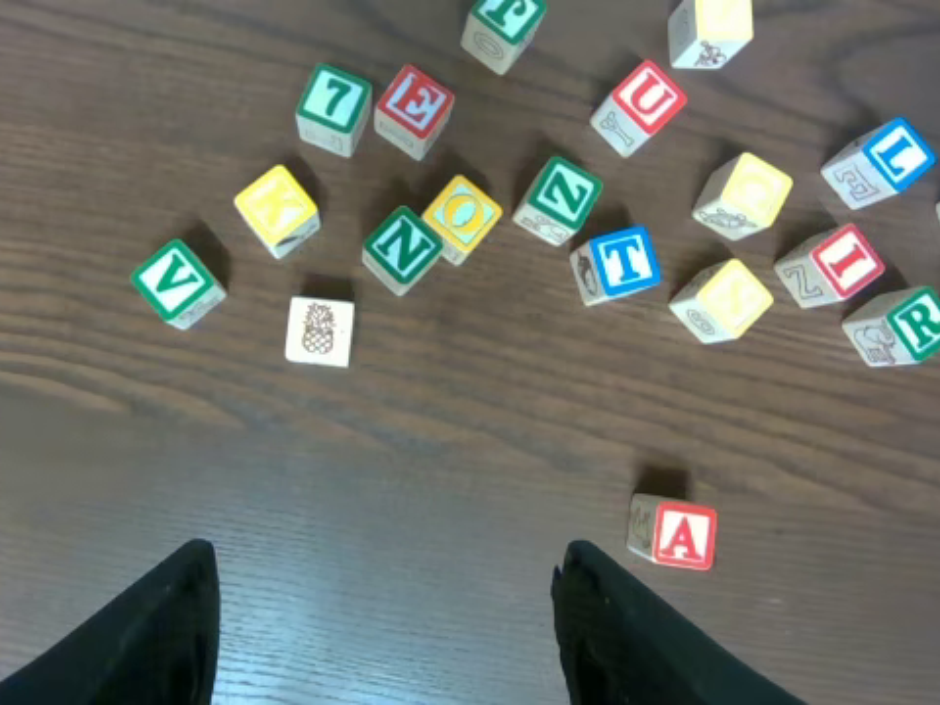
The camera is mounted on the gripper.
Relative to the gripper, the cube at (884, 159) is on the right.
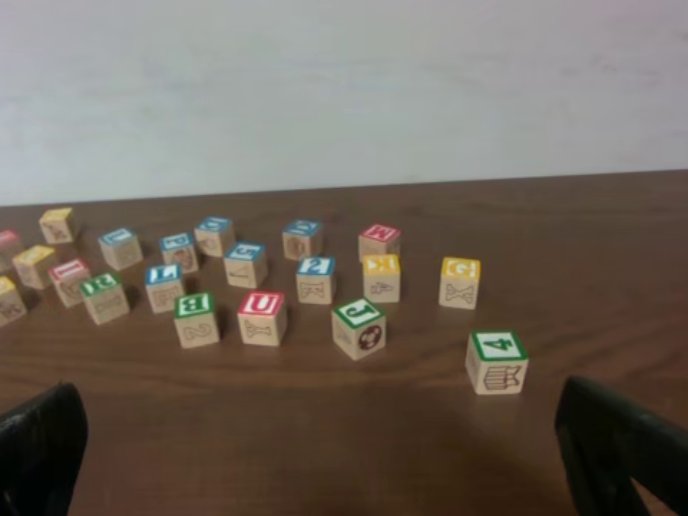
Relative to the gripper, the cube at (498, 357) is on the right.
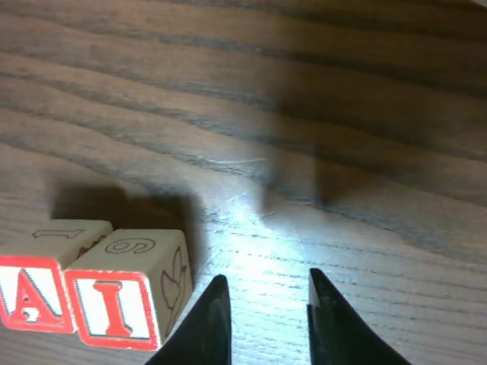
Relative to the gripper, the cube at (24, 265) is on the left.
